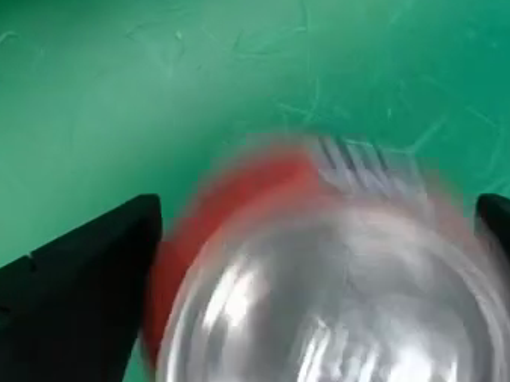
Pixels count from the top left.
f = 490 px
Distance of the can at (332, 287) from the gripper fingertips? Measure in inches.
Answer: 1.4 in
